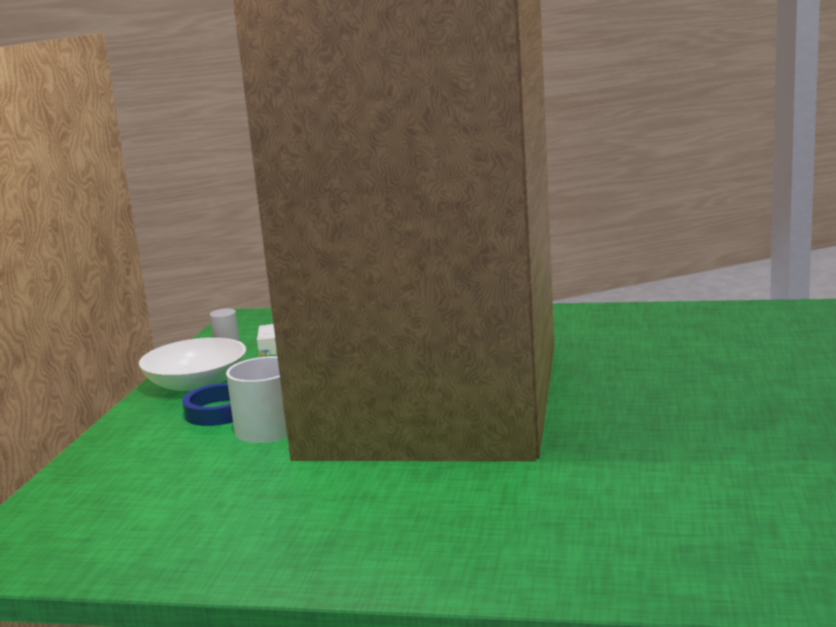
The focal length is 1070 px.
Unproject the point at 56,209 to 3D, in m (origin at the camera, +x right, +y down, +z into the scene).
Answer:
(-0.565, -0.163, 1.678)

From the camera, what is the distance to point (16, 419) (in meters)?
1.562

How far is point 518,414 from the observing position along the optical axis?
1232 mm

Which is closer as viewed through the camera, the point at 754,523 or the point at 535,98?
the point at 754,523

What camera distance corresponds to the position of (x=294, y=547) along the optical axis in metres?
1.102

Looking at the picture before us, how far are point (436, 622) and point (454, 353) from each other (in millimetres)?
345

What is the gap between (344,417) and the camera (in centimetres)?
127.0

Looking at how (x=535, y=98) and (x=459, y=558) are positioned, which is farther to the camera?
(x=535, y=98)

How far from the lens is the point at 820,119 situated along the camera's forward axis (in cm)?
500.9

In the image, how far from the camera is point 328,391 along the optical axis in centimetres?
126.3

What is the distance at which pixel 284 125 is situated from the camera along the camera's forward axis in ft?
3.844

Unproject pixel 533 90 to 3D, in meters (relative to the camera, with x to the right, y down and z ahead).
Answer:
(0.139, -0.269, 1.292)

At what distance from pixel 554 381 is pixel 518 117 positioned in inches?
18.55

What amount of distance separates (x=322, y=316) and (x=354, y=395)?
0.336 ft

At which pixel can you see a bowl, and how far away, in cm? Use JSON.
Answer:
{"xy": [192, 362], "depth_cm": 163.4}

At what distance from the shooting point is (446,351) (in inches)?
48.14

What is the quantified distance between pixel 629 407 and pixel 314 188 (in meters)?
0.500

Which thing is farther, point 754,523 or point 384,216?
point 384,216
